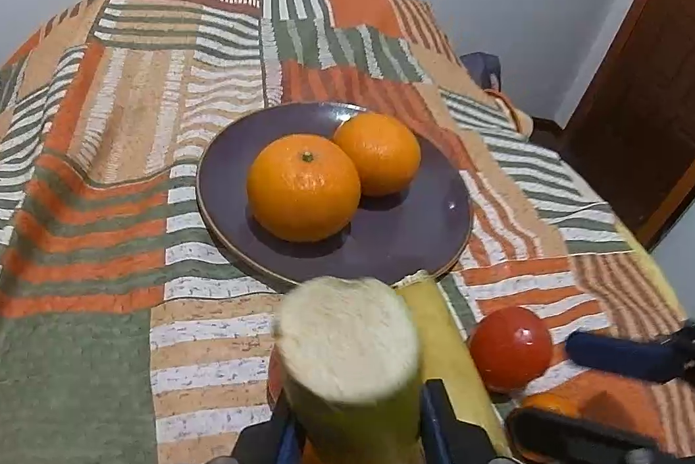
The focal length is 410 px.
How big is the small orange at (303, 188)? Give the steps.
Actual size ≈ 6.5 cm
Edges: (247, 188), (360, 188)
Size in the image = 360 - 247 = 113 px
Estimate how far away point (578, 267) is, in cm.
30.9
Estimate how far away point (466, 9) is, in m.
1.297
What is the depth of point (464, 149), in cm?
36.6
